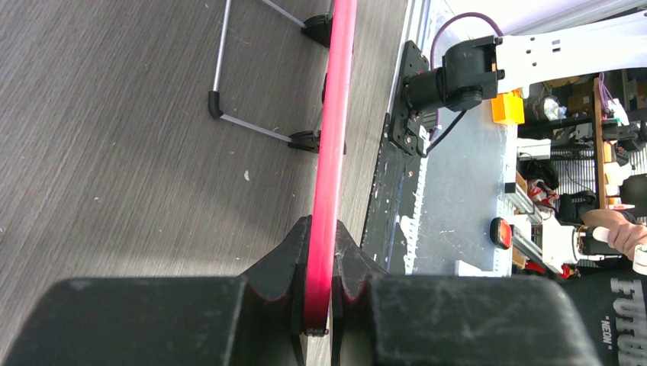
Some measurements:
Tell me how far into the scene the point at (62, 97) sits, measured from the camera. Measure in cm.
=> The point at (62, 97) has a depth from the camera of 23.5 cm.
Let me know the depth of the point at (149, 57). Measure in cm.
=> Seen from the camera, the point at (149, 57) lies at a depth of 27.9 cm.
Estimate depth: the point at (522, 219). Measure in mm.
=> The distance from the camera to the point at (522, 219) is 914 mm.
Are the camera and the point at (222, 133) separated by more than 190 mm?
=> Yes
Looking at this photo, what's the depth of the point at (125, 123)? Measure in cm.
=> Along the camera's viewing axis, the point at (125, 123) is 26.2 cm out.
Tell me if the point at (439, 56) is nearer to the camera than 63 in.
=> Yes
